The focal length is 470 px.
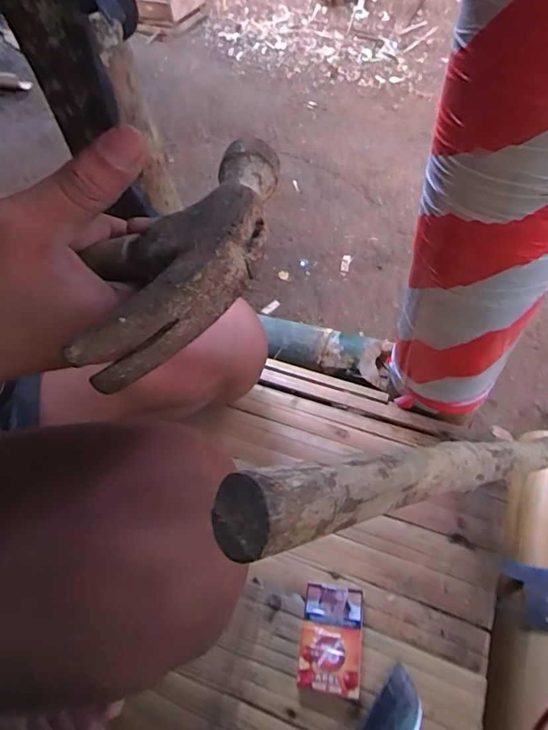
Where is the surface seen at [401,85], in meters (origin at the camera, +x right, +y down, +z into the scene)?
(0.643, -1.412, 2.363)

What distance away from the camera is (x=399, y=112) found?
225.6 cm

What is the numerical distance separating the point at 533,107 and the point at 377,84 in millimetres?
2561

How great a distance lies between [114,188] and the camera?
18.2cm

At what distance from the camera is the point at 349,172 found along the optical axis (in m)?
2.07

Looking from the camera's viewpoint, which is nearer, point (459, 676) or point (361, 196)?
point (459, 676)

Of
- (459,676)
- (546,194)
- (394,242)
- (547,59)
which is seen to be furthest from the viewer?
(394,242)

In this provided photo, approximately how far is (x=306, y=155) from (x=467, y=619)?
2093mm

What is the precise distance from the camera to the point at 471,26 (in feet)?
0.82

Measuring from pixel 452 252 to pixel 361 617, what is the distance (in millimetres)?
329

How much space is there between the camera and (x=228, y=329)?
483mm

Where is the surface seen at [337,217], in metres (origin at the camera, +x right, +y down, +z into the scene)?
(0.260, -0.600, 1.907)

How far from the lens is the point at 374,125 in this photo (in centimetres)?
223.5

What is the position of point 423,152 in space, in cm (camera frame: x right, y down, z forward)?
(67.7, -96.5, 212.1)

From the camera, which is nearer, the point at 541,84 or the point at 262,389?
the point at 541,84

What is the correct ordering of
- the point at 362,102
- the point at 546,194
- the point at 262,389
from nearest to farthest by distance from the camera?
the point at 546,194
the point at 262,389
the point at 362,102

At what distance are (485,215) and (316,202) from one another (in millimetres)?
1751

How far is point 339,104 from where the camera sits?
7.927 feet

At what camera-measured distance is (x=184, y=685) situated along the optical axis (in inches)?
17.00

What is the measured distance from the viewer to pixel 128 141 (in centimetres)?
18.0

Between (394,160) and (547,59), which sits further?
(394,160)

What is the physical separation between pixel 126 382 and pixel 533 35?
24.3cm

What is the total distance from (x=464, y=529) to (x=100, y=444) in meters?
0.39
